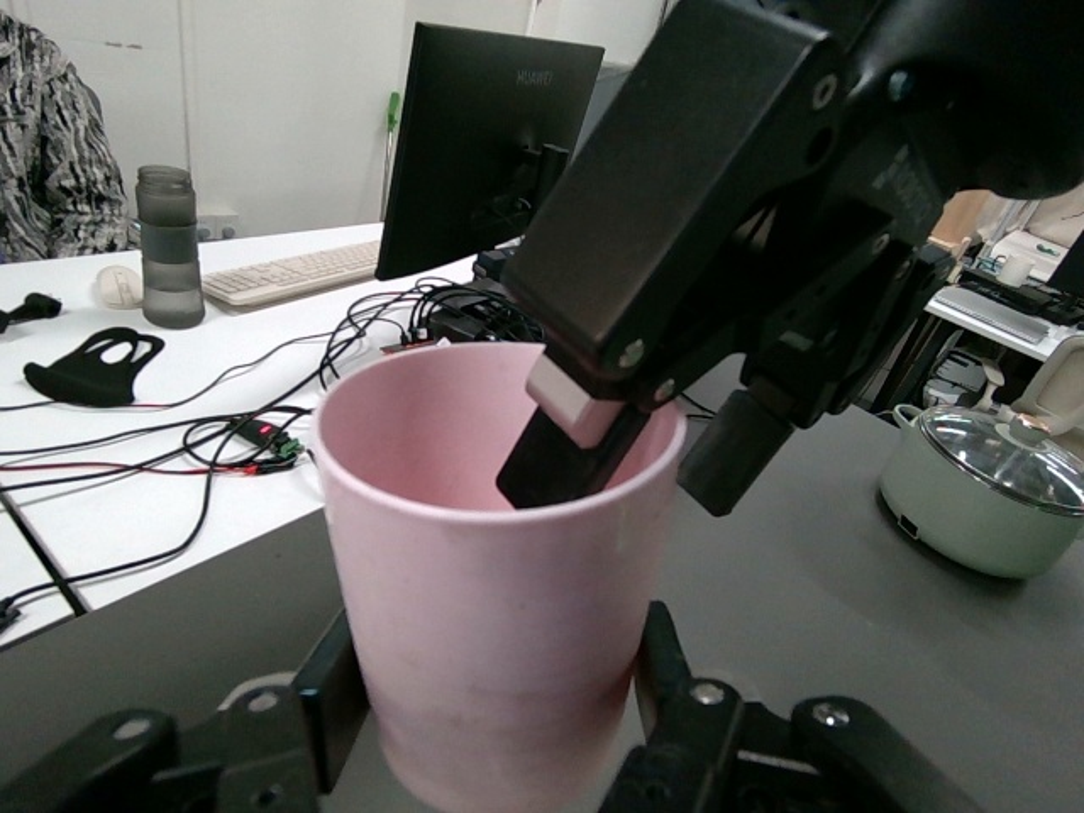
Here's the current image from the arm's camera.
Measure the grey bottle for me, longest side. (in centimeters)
21.9 cm

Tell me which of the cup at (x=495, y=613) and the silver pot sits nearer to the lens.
The cup

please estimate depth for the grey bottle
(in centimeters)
90.6 cm

